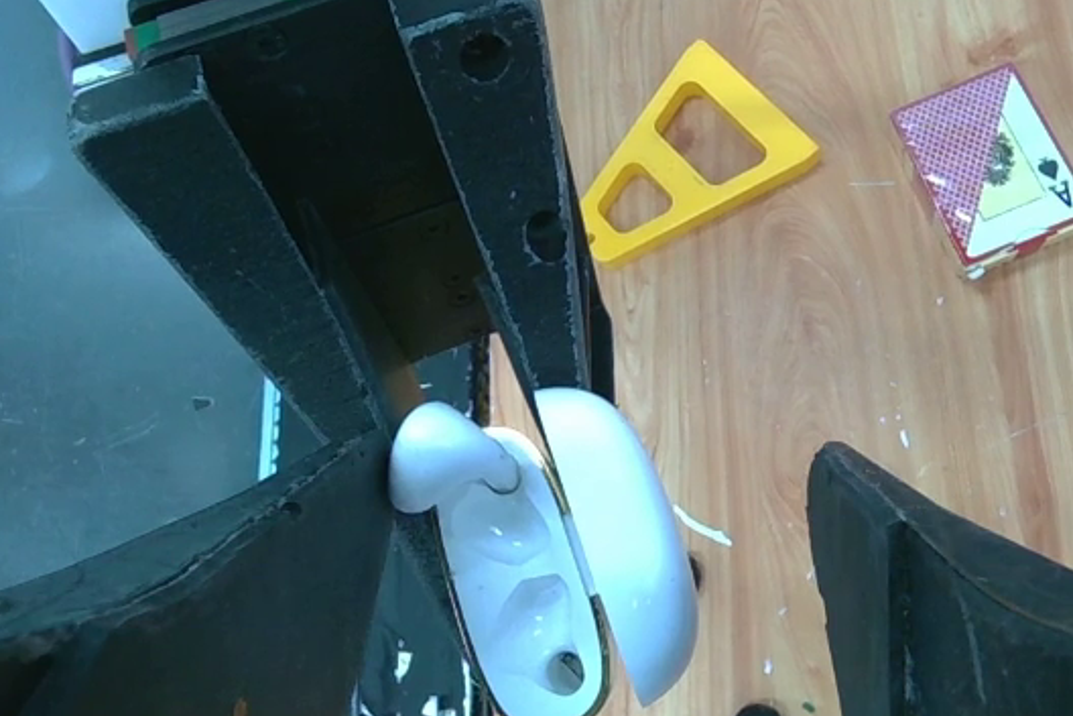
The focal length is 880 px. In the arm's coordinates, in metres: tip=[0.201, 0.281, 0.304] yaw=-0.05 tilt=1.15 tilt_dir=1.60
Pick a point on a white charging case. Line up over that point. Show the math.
White charging case: pixel (561, 564)
Spot straight below the gripper: (598, 452)
Offset right in the image ≈ -0.007 m
Offset up in the image ≈ -0.018 m
Image right, in the arm's axes = (cos(yaw), sin(yaw)) = (cos(-0.05), sin(-0.05)) = (0.999, -0.050)
Image up, in the arm's axes = (-sin(yaw), cos(yaw)) = (0.050, 0.999)
Move = offset right * image right + offset up * image up = -0.007 * (0.999, -0.050) + (-0.018) * (0.050, 0.999) = (-0.008, -0.018) m
Goal = tip + move = (0.201, 0.281) + (-0.008, -0.018) = (0.193, 0.263) m
Length of the move = sqrt((-0.008)^2 + (-0.018)^2) = 0.01970 m
Lined up already (within 0.02 m)? 0.01970 < 0.02, so yes
